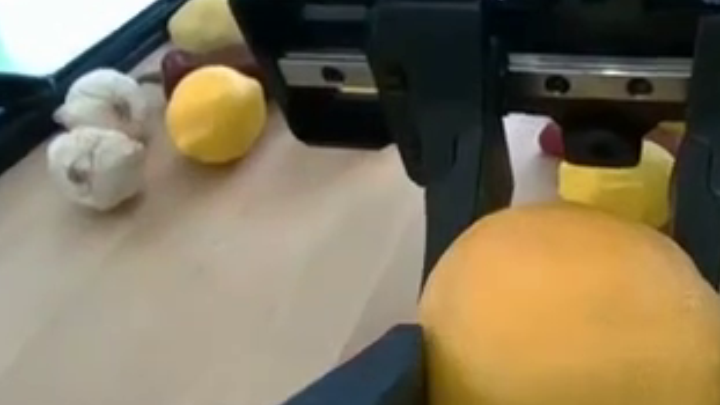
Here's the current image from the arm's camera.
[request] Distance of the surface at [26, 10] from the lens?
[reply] 272.8cm
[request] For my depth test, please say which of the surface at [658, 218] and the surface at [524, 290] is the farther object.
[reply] the surface at [658, 218]
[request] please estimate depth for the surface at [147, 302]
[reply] 39.3cm
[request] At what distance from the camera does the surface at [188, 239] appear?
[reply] 42.6cm
